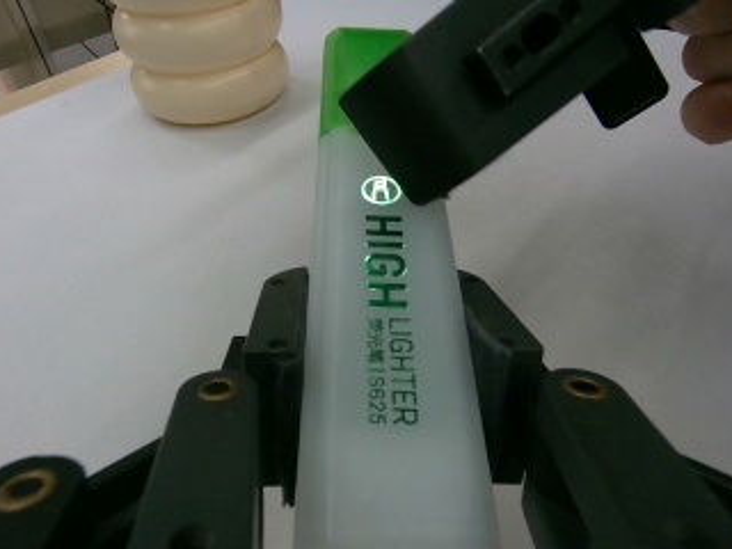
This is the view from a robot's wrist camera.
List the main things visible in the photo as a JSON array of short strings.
["highlighter", "black gripper jaws", "black plastic object", "fingers", "cream ringed object", "white table"]

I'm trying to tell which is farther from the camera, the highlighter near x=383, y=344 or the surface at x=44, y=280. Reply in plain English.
the surface at x=44, y=280

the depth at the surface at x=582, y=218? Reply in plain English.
Looks like 245 millimeters.

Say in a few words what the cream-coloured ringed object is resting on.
On the white table

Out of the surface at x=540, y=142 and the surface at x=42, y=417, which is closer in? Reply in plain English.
The surface at x=42, y=417 is closer.

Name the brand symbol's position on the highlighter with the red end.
The highlighter's end is green, not red, and the symbol is just above the word "HIGH".

